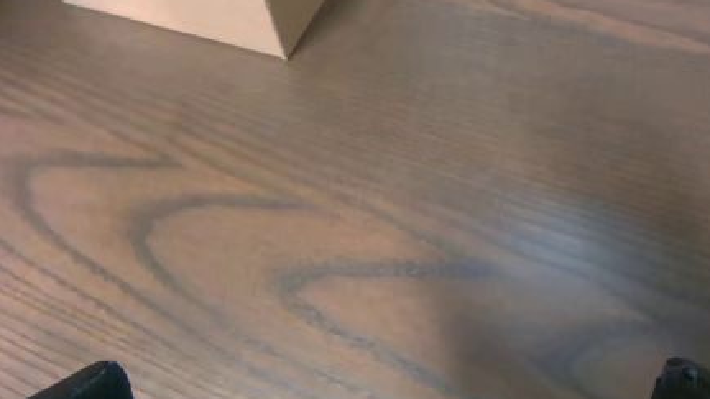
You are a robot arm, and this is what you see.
Operator: Camera-wise, point <663, 68> or point <531, 347>, which is closer?
Robot: point <531, 347>
Operator: Does point <106, 117> or point <631, 299> sit farther from the camera?
Robot: point <106, 117>
Operator: Distance of point <408, 391> from the lens?
Robot: 9.8 in
Operator: Based on this photo, what's the distance between point <663, 68> and point <631, 299>?
Robot: 6.1 in
